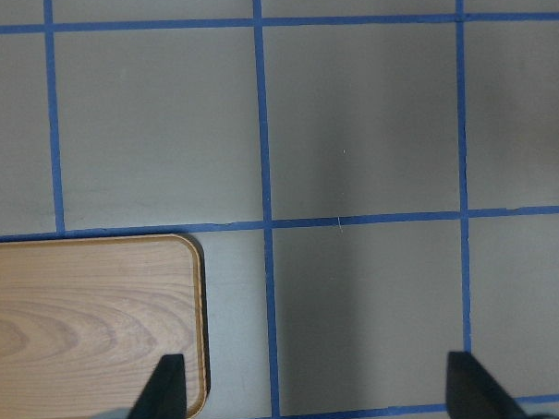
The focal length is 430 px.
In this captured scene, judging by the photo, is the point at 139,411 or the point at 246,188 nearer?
the point at 139,411

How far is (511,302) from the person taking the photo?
1.740 feet

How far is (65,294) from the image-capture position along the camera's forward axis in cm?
49.9

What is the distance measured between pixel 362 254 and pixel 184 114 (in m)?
0.270

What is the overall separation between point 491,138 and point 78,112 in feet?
1.616

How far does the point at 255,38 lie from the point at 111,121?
0.195m

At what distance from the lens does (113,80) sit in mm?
498

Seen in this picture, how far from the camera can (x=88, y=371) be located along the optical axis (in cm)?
50.3

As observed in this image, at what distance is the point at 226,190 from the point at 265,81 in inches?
5.40

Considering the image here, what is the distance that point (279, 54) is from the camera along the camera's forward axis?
1.665 ft

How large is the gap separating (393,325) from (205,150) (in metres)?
0.309

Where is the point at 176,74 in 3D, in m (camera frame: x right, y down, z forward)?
(-0.121, -0.159, 0.502)

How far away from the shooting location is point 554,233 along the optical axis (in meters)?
0.531

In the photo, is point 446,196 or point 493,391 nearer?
point 493,391

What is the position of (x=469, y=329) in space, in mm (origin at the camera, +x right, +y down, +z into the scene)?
(235, 149, 528)

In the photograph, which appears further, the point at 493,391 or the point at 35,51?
the point at 35,51

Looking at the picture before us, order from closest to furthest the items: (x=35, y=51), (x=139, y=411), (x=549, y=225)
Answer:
(x=139, y=411) → (x=35, y=51) → (x=549, y=225)

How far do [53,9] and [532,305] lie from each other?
675 millimetres

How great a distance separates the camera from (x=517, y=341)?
53.2 cm

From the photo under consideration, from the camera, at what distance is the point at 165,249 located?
504 millimetres

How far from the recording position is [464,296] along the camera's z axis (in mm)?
527

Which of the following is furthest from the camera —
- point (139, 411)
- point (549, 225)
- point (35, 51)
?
point (549, 225)

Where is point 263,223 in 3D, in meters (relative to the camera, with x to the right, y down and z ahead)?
(-0.019, 0.017, 0.512)
